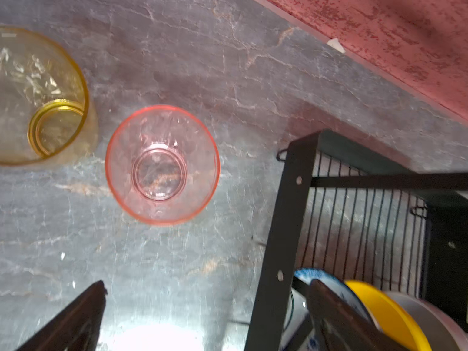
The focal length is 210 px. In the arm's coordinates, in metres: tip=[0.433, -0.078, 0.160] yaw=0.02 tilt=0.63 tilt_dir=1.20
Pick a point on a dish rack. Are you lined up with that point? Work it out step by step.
Dish rack: pixel (385, 231)
Spot straight below the gripper: (168, 237)
Error right in the image ≈ 0.345 m
Error up in the image ≈ -0.007 m (as if seen from straight overhead; perspective puts the point's pixel above the landing spot)
Image right, in the arm's axes = (cos(yaw), sin(yaw)) = (cos(0.02), sin(0.02)) = (1.000, 0.020)
Image up, in the arm's axes = (-sin(yaw), cos(yaw)) = (-0.020, 1.000)
Move = error right * image right + error up * image up = 0.345 * (1.000, 0.020) + (-0.007) * (-0.020, 1.000) = (0.345, 0.000) m
New position = tip + move = (0.433, -0.078) + (0.345, 0.000) = (0.778, -0.078) m
Length of the move = sqrt(0.345^2 + 0.000^2) = 0.345 m
Lined up (within 0.02 m)? 0.345 >= 0.02, so no
